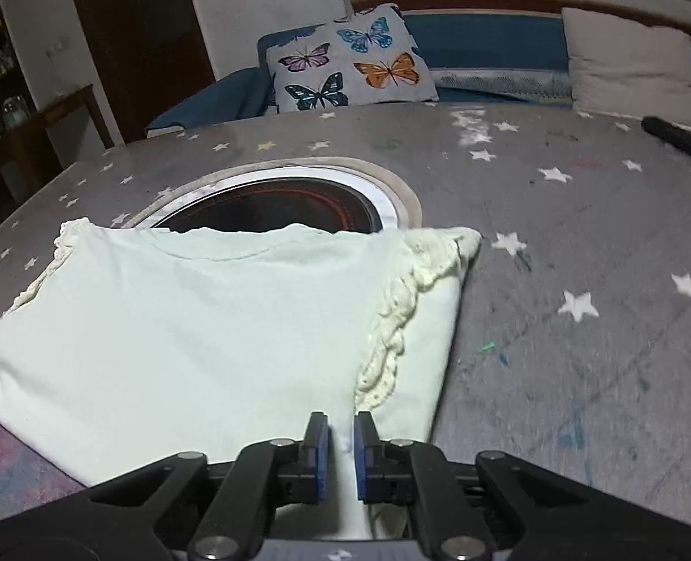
0.072 meters — is the spot at <116, 436> closer than that to the camera? no
Estimate how far from the lens the spot at <52, 124> is. Approximately 2.075 meters.
Estimate the distance from the camera to the spot at <531, 175>. Depth: 0.333 meters.
Please compute the straight-line distance between the spot at <52, 124> and the spot at <433, 192>. Somewhere around 2.766 meters.
